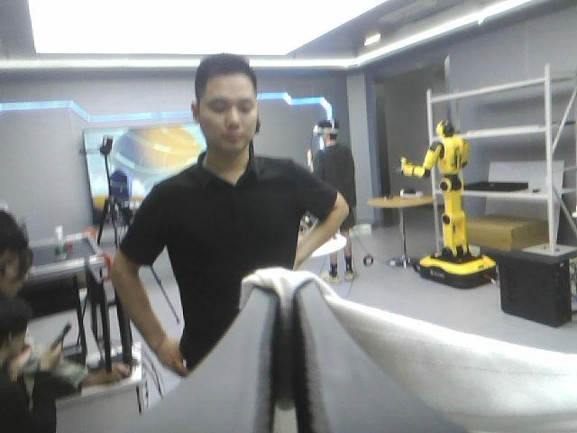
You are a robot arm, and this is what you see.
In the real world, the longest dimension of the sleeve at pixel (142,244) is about 19.1 centimetres.
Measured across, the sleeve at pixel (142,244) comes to 9.6 centimetres.
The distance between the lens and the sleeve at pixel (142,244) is 117.6 centimetres.
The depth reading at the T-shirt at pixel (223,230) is 115.3 centimetres.
